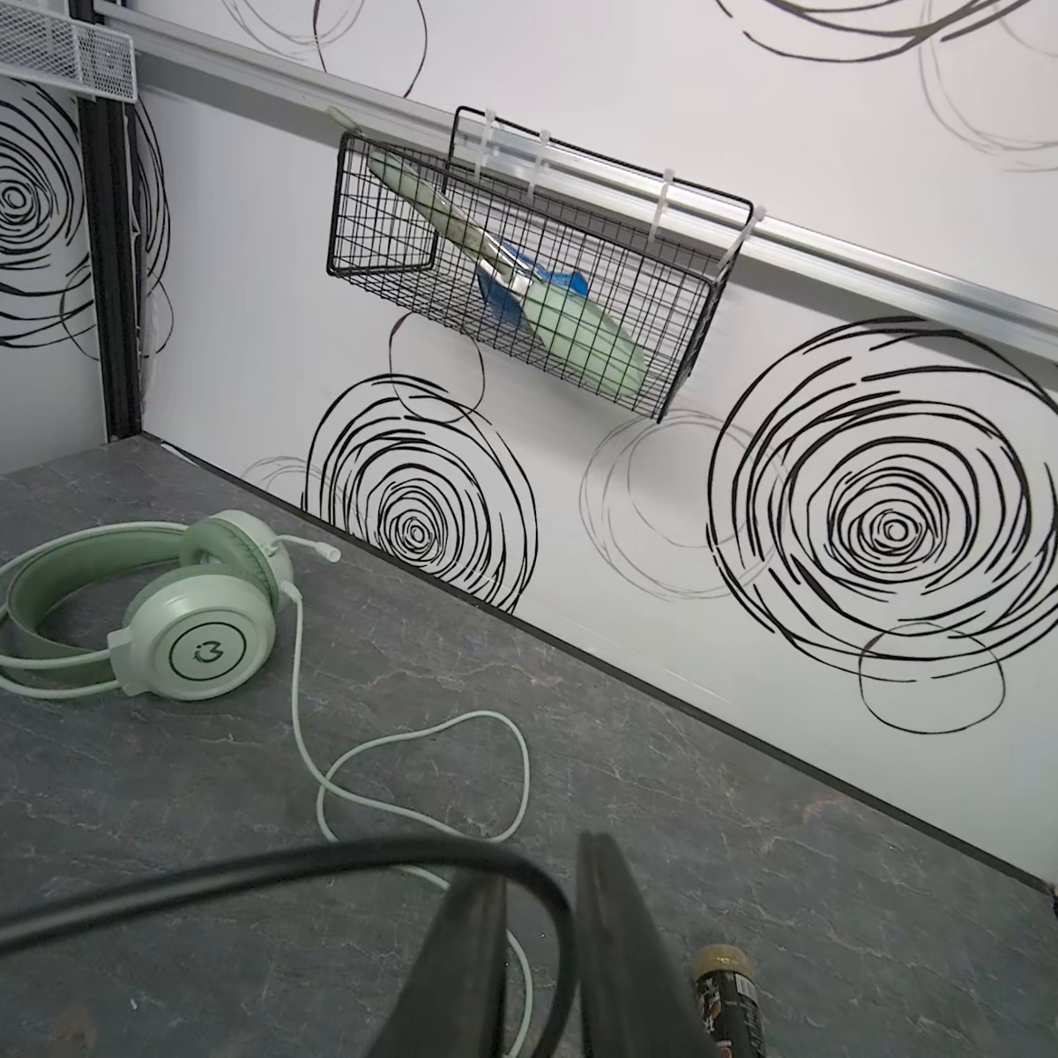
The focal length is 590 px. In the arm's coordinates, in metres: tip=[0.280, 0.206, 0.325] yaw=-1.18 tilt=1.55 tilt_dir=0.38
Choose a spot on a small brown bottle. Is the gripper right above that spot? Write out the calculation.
Small brown bottle: at (726, 989)
Where the gripper would land: below the picture
Offset right in the picture ≈ 0.197 m
Offset up in the picture ≈ 0.137 m
Picture right, in the arm's axes = (cos(yaw), sin(yaw)) = (cos(-1.18), sin(-1.18)) = (0.381, -0.925)
Picture up, in the arm's axes = (-sin(yaw), cos(yaw)) = (0.925, 0.381)
Move = offset right × picture right + offset up × picture up = 0.197 × (0.381, -0.925) + 0.137 × (0.925, 0.381) = (0.202, -0.130) m
New position = tip + move = (0.280, 0.206) + (0.202, -0.130) = (0.482, 0.076) m
Distance to move = √(0.202² + (-0.130)²) = 0.240 m
Lined up (within 0.02 m)? 0.240 ≥ 0.02, so no
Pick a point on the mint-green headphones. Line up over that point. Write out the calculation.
Mint-green headphones: at (197, 637)
Where the gripper would land: below the picture
Offset right in the picture ≈ -0.194 m
Offset up in the picture ≈ 0.294 m
Picture right, in the arm's axes = (cos(yaw), sin(yaw)) = (cos(-1.18), sin(-1.18)) = (0.381, -0.925)
Picture up, in the arm's axes = (-sin(yaw), cos(yaw)) = (0.925, 0.381)
Move = offset right × picture right + offset up × picture up = -0.194 × (0.381, -0.925) + 0.294 × (0.925, 0.381) = (0.198, 0.291) m
New position = tip + move = (0.280, 0.206) + (0.198, 0.291) = (0.478, 0.497) m
Distance to move = √(0.198² + 0.291²) = 0.352 m
Lined up before moving (within 0.02 m)? 0.352 ≥ 0.02, so no
